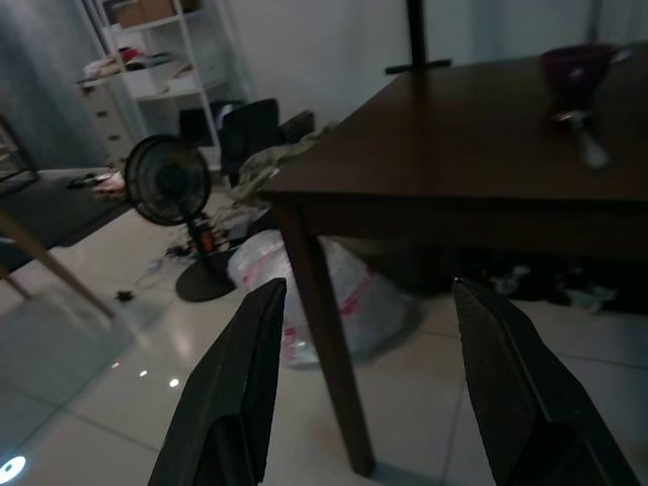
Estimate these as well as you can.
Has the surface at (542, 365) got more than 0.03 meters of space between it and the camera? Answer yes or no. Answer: yes
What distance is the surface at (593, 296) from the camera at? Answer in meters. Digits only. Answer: 1.025
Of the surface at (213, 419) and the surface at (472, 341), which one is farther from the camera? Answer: surface at (472, 341)
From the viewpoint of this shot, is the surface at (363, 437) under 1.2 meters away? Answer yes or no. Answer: yes
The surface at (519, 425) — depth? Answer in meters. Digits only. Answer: 0.072
